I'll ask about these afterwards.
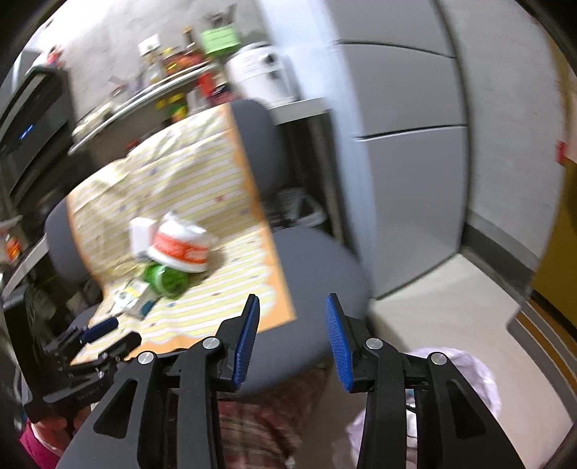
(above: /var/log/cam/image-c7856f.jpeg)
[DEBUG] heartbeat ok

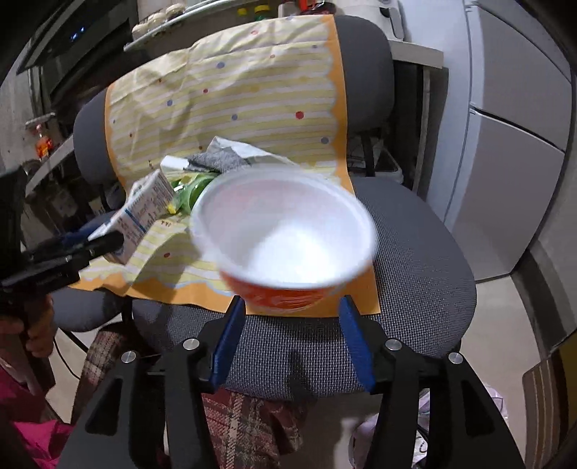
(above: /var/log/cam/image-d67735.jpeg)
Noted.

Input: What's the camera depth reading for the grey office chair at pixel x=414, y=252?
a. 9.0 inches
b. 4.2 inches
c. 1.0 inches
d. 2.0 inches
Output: a. 9.0 inches
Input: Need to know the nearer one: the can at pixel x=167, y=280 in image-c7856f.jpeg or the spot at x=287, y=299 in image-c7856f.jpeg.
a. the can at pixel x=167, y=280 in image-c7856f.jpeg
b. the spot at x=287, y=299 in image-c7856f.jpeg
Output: b. the spot at x=287, y=299 in image-c7856f.jpeg
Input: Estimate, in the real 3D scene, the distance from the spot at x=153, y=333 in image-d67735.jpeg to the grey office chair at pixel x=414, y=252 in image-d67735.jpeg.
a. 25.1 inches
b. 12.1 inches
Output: b. 12.1 inches
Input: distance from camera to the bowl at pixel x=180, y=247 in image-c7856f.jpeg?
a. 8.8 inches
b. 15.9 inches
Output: b. 15.9 inches
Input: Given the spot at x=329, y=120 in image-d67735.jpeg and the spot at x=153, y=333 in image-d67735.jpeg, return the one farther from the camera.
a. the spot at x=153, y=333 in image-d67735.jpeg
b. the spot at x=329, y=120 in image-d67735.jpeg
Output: b. the spot at x=329, y=120 in image-d67735.jpeg
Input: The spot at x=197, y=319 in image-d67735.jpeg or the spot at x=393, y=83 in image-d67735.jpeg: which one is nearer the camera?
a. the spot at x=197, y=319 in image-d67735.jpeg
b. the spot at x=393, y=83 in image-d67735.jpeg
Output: a. the spot at x=197, y=319 in image-d67735.jpeg
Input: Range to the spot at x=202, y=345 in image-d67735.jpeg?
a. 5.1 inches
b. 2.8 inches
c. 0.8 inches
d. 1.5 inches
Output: b. 2.8 inches
